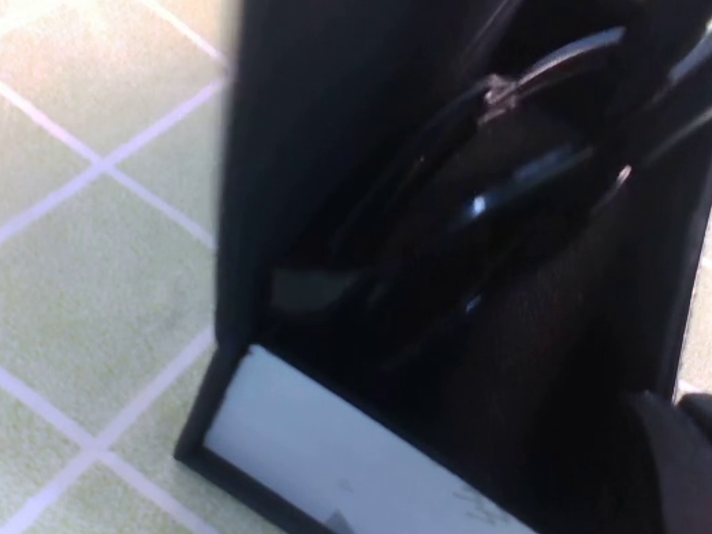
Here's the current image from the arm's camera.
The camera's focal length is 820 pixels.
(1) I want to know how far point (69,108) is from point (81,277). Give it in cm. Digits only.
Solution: 4.5
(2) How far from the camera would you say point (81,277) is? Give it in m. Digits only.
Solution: 0.157
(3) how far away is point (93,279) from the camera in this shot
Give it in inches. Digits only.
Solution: 6.2
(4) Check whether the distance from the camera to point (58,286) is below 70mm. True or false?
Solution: false
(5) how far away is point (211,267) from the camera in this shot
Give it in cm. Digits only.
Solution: 17.0
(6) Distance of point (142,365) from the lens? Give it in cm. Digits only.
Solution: 15.1
